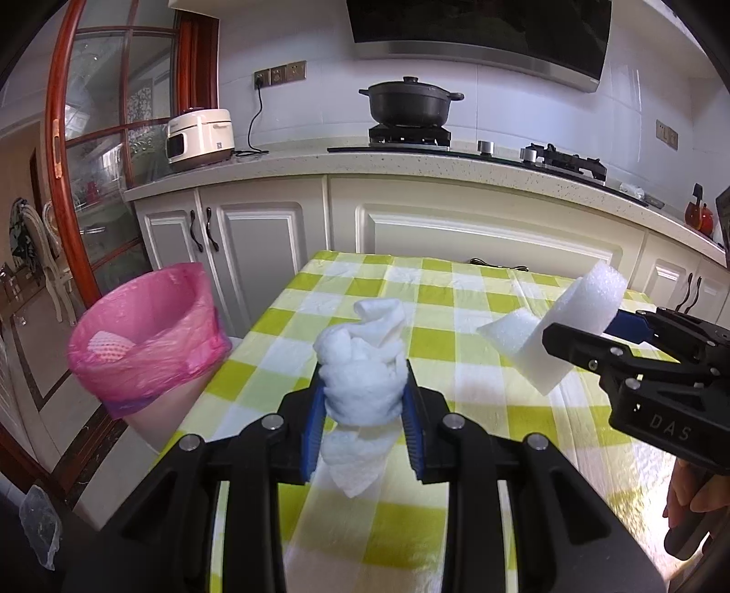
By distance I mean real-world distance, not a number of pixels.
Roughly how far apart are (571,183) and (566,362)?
44.0cm

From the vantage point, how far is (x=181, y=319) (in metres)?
0.256

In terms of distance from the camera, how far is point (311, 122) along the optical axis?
97.6 cm

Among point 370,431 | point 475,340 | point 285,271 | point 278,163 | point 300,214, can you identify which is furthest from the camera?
point 285,271

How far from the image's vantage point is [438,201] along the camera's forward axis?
1.656 ft

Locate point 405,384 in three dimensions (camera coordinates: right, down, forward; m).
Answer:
(0.016, 0.032, 0.104)

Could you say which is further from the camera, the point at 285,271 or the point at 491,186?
the point at 285,271

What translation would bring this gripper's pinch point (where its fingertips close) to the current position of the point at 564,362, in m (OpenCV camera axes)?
(0.117, 0.002, 0.002)

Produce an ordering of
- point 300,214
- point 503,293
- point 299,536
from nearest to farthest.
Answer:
point 299,536, point 503,293, point 300,214

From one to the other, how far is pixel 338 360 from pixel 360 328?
0.053ft

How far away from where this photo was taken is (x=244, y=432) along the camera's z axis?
7.1 centimetres

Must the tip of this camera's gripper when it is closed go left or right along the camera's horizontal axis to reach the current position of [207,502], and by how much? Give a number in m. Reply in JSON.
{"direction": "left", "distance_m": 0.041}

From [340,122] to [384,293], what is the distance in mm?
874

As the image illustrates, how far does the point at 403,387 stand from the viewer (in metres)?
0.103

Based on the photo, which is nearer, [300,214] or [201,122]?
[300,214]

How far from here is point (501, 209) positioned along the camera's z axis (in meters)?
0.476

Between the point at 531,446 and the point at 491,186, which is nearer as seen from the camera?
the point at 531,446

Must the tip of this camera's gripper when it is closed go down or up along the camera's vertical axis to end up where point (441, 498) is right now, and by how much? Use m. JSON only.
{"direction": "down", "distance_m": 0.125}

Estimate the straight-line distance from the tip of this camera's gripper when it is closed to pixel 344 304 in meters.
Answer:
0.288

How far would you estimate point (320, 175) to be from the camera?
0.532 m

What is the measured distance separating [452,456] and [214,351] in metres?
0.320

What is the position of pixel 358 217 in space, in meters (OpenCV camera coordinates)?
(-0.012, -0.172, 0.569)

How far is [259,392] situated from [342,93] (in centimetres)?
109.0

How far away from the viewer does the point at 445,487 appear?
0.188 m

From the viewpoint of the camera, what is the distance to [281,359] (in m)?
0.321

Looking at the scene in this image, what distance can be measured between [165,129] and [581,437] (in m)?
1.619

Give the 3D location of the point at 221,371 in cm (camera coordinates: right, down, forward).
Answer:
(-17.1, 8.6, 30.0)
